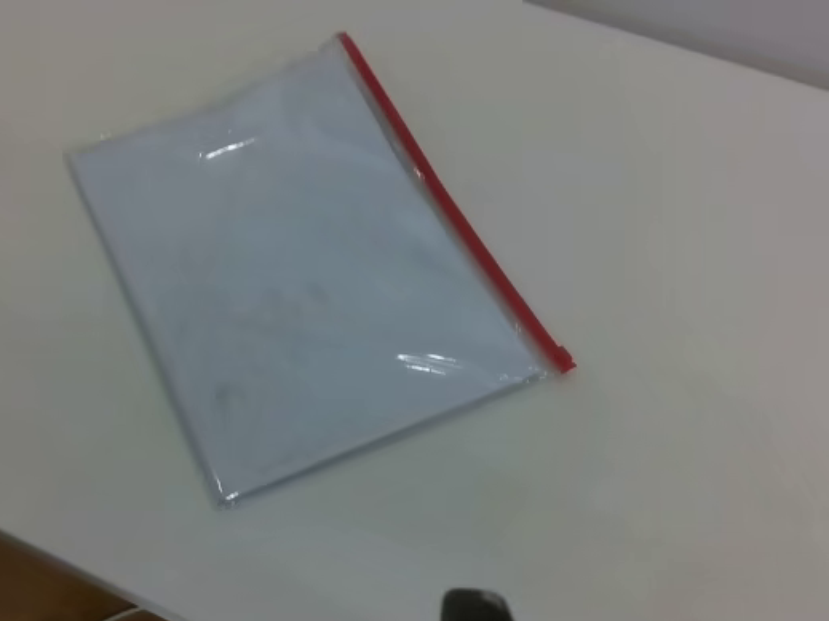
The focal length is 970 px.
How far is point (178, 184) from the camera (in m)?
0.677
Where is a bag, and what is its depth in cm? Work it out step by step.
Pixel: (301, 272)
Edges: (145, 337), (453, 203)
Span in pixels = √((453 - 145)² + (337 - 203)²) = 336 px
Real span ≈ 22.7 cm
Depth = focal length × real span / span in pixels = 970 × 22.7 / 336 = 65.5 cm
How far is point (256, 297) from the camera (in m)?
0.625
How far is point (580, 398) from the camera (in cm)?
58.3
